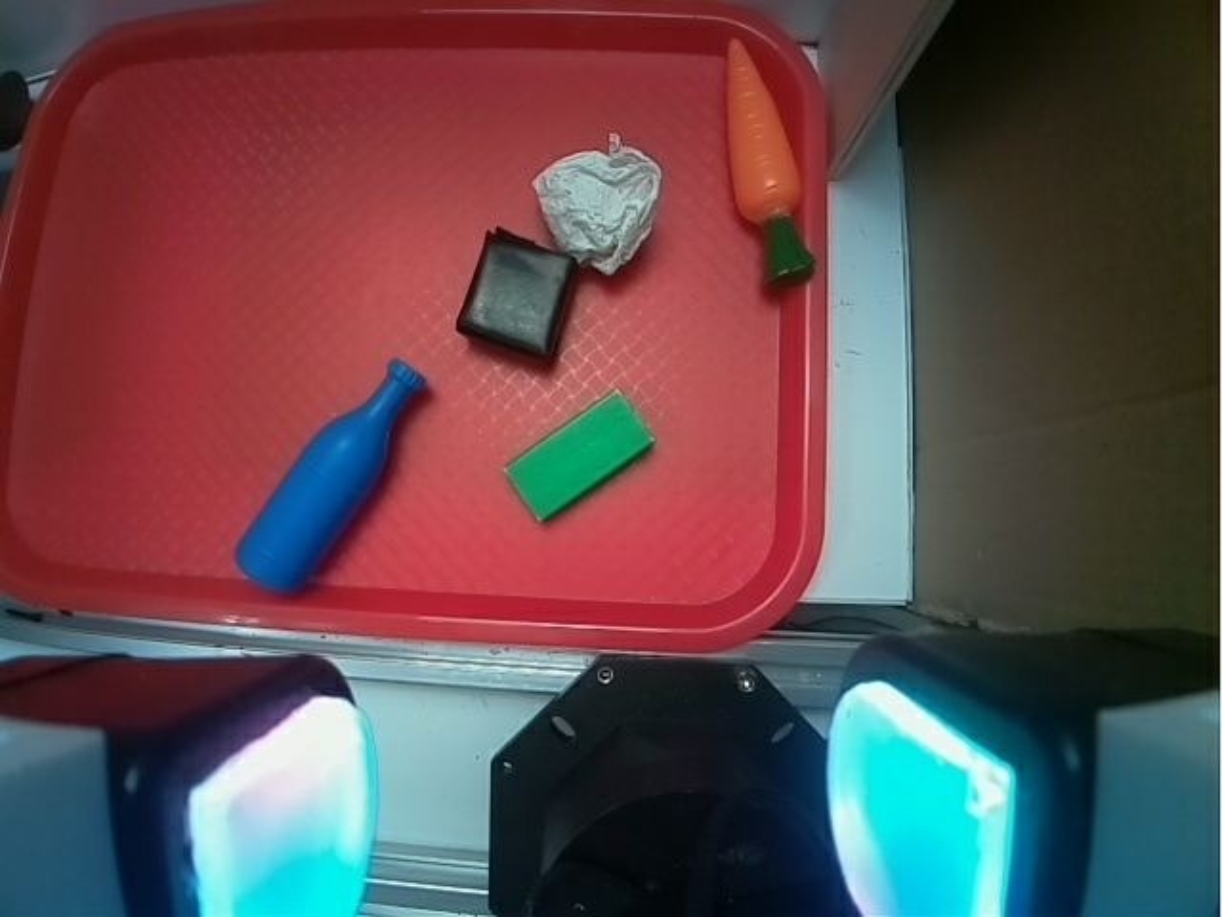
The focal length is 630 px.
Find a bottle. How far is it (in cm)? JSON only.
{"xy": [329, 478], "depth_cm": 26.2}
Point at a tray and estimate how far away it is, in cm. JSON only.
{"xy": [191, 172], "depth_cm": 30.4}
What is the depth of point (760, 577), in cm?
27.9
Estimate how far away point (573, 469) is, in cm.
27.6
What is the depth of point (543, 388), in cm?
28.9
